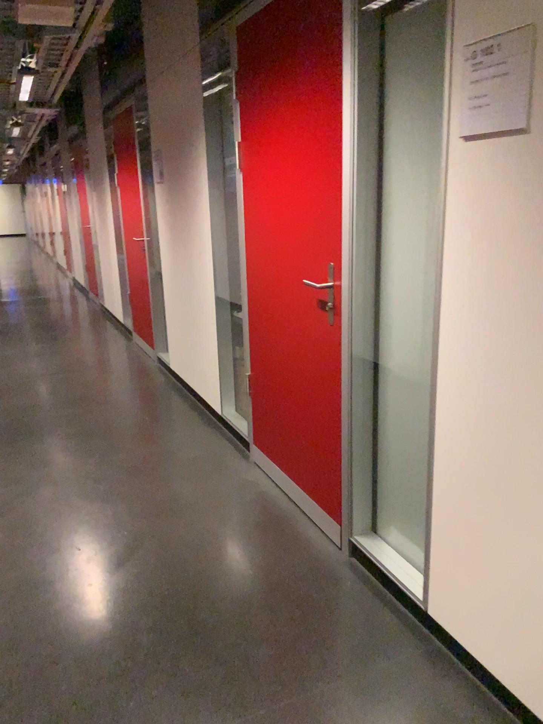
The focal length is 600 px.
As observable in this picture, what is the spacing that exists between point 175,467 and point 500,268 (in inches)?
87.0

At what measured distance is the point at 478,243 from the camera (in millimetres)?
1480

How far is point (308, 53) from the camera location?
213 centimetres

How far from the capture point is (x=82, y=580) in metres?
2.25

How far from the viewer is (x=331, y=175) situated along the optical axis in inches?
82.0

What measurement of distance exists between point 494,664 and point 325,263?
1.38m

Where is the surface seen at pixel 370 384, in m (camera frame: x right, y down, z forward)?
(0.36, 0.11, 2.18)

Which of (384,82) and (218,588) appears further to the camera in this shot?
(218,588)

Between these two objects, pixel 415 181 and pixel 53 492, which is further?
pixel 53 492

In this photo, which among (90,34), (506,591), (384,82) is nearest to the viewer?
(506,591)

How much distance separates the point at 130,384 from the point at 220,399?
1.12 metres

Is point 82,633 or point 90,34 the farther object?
point 90,34

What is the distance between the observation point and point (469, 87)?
56.5 inches

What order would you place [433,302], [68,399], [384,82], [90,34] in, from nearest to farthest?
[433,302] < [384,82] < [90,34] < [68,399]

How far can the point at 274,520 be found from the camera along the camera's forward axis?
265cm

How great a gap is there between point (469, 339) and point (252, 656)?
1.16m

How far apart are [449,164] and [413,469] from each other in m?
1.02

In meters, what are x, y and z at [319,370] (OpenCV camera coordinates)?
(0.19, 0.06, 2.37)

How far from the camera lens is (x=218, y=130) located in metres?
3.17

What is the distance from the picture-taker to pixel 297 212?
239 centimetres

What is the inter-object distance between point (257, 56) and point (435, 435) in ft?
5.94

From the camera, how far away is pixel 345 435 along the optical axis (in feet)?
7.46

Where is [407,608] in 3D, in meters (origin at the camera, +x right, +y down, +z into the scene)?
(0.46, 0.85, 2.01)
